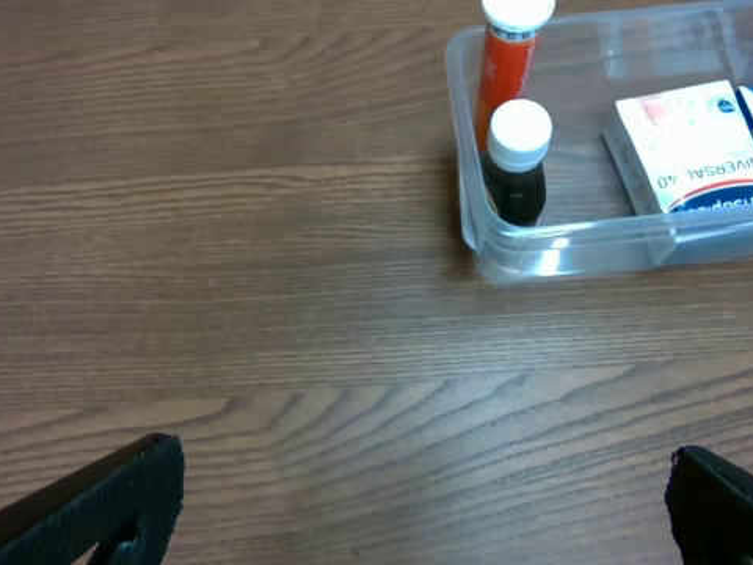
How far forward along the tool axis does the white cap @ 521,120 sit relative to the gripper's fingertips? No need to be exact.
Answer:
About 0.18 metres, forward only.
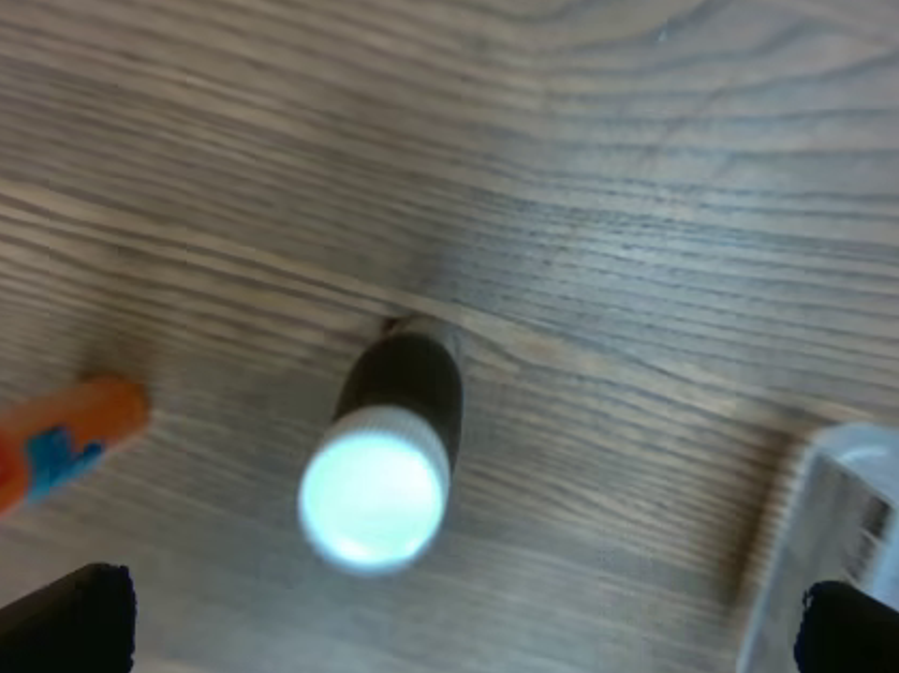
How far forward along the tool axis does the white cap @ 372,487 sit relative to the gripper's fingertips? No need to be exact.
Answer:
About 0.04 metres, forward only.
